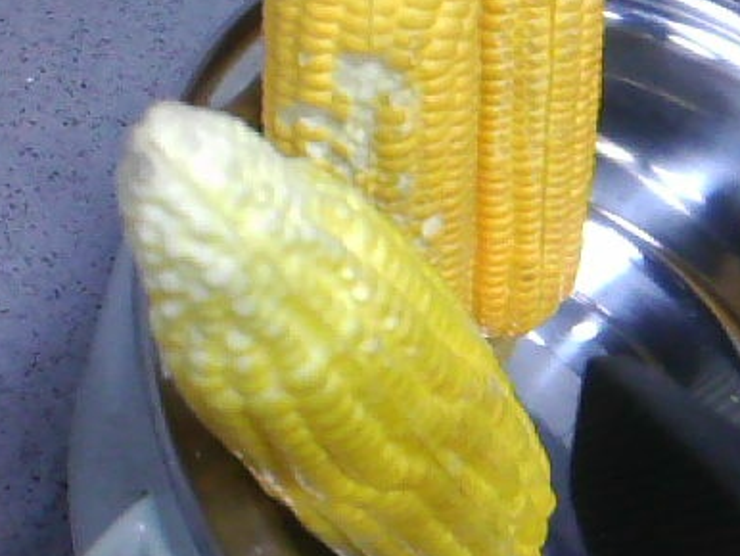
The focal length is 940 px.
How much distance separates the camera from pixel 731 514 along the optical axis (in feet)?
0.30

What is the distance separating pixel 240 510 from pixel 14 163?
230 millimetres

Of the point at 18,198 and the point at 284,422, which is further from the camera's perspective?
the point at 18,198

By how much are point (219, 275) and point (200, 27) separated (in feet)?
1.06

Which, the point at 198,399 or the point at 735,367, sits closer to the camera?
the point at 198,399

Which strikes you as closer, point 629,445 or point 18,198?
point 629,445

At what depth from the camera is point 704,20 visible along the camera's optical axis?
287 mm

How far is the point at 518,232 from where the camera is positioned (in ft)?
0.88

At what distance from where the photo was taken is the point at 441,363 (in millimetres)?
161

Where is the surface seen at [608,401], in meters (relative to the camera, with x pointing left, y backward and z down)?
(-0.027, -0.114, 0.014)

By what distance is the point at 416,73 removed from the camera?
19.9 centimetres

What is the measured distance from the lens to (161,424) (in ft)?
0.54

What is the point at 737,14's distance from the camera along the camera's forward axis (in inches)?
11.19

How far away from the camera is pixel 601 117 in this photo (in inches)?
12.30

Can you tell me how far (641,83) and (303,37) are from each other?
0.15 m

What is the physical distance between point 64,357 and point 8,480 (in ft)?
0.15

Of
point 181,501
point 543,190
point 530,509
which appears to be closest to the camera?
point 181,501

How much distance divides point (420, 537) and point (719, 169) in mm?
177

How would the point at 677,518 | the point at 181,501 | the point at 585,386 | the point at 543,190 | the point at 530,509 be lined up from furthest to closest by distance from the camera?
the point at 543,190 > the point at 530,509 > the point at 181,501 > the point at 585,386 > the point at 677,518

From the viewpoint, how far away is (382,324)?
147 millimetres

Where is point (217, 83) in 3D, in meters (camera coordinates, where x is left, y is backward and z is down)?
(0.034, -0.212, -0.044)

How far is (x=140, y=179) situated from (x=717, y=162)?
0.23 m

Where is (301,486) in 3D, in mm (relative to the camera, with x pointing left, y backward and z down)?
(11, -159, 34)
